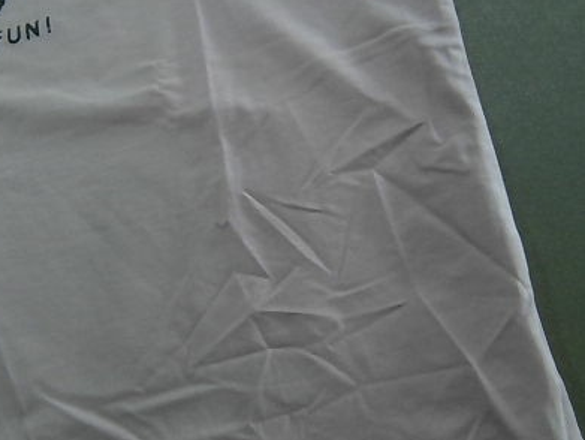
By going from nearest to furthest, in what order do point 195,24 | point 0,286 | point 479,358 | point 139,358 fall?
1. point 479,358
2. point 139,358
3. point 0,286
4. point 195,24

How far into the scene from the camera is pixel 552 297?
260 millimetres

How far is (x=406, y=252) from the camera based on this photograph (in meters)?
0.275

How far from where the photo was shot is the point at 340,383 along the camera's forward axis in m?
0.264

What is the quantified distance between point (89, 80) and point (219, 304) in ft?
0.427

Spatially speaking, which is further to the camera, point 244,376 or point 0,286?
point 0,286

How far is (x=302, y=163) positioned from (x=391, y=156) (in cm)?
3.7

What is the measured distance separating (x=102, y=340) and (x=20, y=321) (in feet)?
0.132

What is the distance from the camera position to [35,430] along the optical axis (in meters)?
0.280

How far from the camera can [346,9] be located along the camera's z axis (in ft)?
1.028

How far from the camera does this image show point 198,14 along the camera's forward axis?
12.92 inches

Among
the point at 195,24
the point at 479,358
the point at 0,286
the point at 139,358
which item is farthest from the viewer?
the point at 195,24

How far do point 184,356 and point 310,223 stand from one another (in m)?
0.075

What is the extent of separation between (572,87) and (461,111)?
0.044 metres

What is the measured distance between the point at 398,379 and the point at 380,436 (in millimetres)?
22

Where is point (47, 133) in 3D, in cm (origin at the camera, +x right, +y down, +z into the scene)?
(-11.6, -4.1, 32.4)

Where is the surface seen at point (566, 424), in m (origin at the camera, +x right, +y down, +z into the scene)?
(0.096, 0.072, 0.245)

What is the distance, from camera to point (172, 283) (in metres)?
0.289

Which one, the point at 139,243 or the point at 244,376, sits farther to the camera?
the point at 139,243

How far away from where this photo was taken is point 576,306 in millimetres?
258

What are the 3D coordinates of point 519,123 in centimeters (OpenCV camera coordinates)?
(9.1, -3.9, 28.2)

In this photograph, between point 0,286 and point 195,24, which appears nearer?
point 0,286

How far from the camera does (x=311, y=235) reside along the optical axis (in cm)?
28.4
